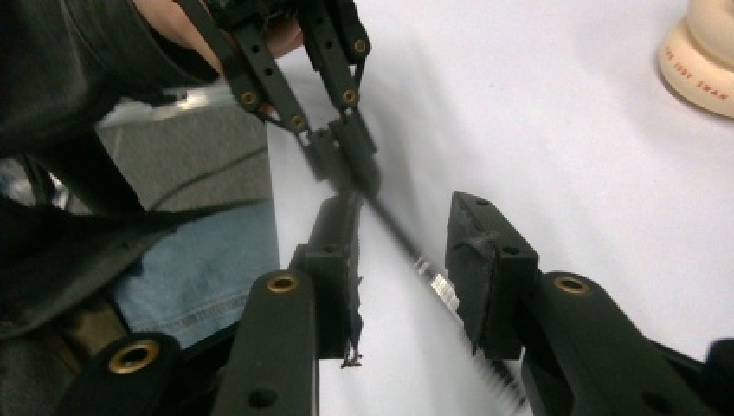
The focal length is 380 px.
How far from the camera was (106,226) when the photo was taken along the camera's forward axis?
0.42 meters

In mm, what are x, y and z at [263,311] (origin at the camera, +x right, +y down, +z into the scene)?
(-17, 17, 64)

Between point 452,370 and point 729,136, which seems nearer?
point 452,370

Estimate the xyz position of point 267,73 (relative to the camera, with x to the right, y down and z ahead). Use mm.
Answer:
(-42, -58, 161)

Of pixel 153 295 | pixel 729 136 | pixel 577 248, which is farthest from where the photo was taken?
pixel 153 295

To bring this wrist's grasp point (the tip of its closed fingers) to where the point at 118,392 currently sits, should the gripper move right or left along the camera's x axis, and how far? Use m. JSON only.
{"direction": "left", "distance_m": 0.042}

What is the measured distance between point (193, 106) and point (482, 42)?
124.0cm

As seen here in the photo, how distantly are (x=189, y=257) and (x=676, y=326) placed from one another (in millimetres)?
341

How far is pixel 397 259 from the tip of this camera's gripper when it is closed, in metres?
0.12

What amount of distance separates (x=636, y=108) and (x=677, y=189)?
68 mm

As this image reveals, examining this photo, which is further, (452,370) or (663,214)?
(663,214)

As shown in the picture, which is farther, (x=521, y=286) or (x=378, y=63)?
(x=378, y=63)

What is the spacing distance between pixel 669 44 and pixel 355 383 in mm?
302

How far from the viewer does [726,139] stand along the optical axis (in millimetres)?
238

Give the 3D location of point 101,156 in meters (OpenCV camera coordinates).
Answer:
(-0.314, -0.062, 0.443)

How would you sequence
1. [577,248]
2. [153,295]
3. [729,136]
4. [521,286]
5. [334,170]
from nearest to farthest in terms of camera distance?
[521,286], [334,170], [577,248], [729,136], [153,295]

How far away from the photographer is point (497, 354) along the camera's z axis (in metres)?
0.08

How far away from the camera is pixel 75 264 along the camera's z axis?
12.76 inches

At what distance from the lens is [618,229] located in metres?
0.22

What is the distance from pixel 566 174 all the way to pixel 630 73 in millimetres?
109

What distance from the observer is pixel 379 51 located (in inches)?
12.80

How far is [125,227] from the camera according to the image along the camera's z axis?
403 mm

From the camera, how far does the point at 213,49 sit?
0.15 metres

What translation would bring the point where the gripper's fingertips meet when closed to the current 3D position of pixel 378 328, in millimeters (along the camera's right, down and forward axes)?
(-2, 58, 95)

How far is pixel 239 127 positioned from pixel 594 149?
115.5 centimetres

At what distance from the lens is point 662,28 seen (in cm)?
29.6

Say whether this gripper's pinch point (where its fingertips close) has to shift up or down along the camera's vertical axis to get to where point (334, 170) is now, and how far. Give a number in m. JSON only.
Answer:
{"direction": "up", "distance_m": 0.026}
